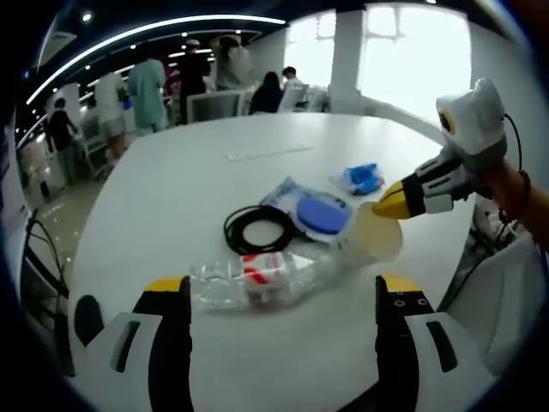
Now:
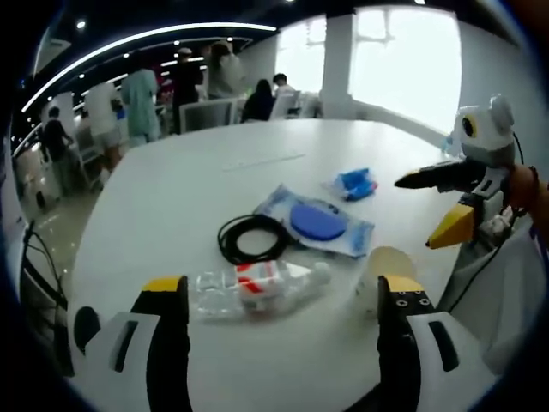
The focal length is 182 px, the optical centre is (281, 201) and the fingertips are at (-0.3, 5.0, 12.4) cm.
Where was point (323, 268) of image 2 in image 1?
[328, 261]
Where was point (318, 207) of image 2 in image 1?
[325, 200]
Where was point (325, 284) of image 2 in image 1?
[330, 277]
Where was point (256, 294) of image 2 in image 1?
[261, 285]
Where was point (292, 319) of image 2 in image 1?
[296, 311]
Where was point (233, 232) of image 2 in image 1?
[239, 222]
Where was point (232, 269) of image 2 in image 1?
[237, 260]
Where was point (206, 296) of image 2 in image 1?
[210, 286]
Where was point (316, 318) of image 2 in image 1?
[320, 311]
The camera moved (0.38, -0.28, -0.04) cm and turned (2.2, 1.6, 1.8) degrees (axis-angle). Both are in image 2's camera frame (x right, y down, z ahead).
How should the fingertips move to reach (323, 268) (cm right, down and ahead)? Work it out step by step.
Match in image 1: (328, 261)
Lens distortion: small
Corrected for the turn = (328, 261) rotated by (-2.2, -1.6, -1.8) degrees = (325, 267)
Disparity in x = 325 − 323 = 2 px, too small to triangulate
Depth by eye ≈ 21.3 cm
Right of the camera ≈ 5.2 cm
Down from the camera ≈ 8.4 cm
From the fingertips = (right, down, depth) − fingertips = (5.2, 8.4, 21.3) − (-0.3, 5.0, 12.4) = (5.5, 3.4, 8.9) cm
Between the fingers? no
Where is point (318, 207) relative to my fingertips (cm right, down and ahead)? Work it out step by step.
Match in image 1: (325, 200)
Lens distortion: small
Corrected for the turn = (325, 200) rotated by (-2.2, -1.6, -1.8) degrees = (320, 206)
Disparity in x = 320 − 318 = 2 px, too small to triangulate
Depth by eye ≈ 36.9 cm
Right of the camera ≈ 7.6 cm
Down from the camera ≈ 1.1 cm
From the fingertips = (right, down, depth) − fingertips = (7.6, 1.1, 36.9) − (-0.3, 5.0, 12.4) = (7.9, -3.9, 24.5) cm
Between the fingers? no
